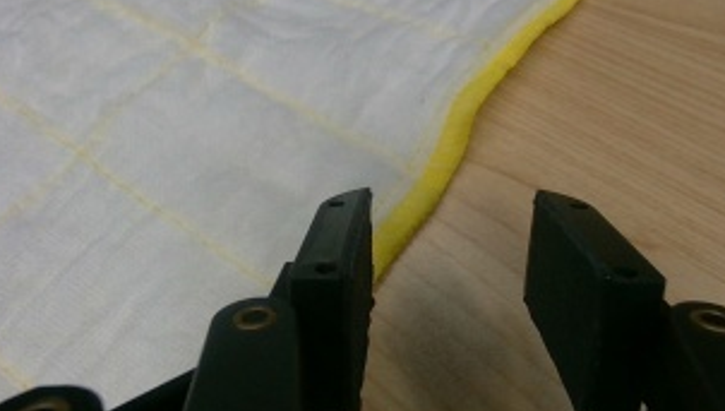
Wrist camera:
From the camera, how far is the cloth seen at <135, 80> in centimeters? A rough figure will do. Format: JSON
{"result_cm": 17}
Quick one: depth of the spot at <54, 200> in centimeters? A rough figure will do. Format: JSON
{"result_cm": 15}
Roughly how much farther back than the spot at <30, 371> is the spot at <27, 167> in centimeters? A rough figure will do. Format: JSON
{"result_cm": 3}
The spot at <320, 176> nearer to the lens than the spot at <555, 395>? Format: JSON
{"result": false}
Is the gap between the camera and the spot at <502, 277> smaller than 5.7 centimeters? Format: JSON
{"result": false}
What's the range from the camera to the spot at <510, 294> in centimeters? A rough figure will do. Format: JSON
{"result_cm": 12}
